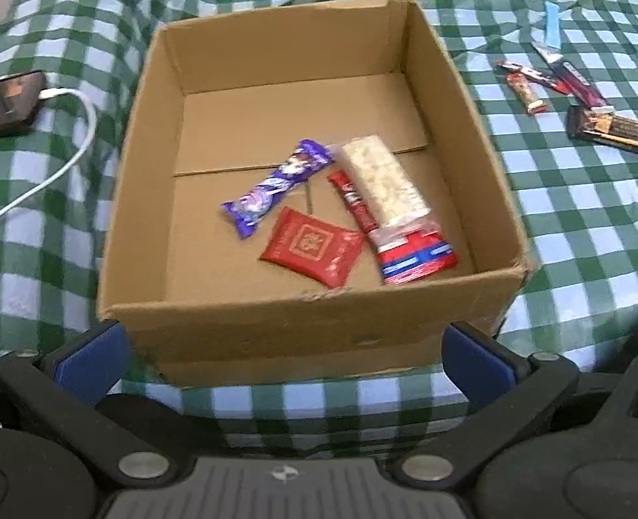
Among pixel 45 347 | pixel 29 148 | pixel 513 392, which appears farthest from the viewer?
pixel 29 148

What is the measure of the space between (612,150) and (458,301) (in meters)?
0.342

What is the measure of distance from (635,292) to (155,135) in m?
0.469

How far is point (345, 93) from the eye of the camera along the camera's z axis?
512 millimetres

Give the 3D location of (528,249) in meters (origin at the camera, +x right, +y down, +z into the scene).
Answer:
(0.130, -0.004, 0.280)

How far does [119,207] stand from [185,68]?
0.800 ft

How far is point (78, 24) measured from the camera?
445mm

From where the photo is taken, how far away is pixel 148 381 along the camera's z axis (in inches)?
15.36

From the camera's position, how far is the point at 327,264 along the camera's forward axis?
15.37 inches

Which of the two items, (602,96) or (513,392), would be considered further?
(602,96)

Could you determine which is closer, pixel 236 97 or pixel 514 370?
pixel 514 370

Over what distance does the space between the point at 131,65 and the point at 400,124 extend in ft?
1.064

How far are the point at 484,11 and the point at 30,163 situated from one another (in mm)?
618

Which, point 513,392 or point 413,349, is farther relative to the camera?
point 413,349

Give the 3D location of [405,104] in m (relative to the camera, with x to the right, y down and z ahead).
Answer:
(0.094, -0.164, 0.493)

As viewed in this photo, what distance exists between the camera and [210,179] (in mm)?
458

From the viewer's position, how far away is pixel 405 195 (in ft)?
1.265

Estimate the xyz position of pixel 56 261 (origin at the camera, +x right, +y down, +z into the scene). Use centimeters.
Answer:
(-20.7, 0.6, 34.1)

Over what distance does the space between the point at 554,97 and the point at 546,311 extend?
29.5 centimetres

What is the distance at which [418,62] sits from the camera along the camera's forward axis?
0.462 m

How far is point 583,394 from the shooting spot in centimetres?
8.4

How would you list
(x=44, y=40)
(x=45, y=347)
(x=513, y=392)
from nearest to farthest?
(x=513, y=392)
(x=45, y=347)
(x=44, y=40)

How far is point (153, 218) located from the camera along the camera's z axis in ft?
1.283
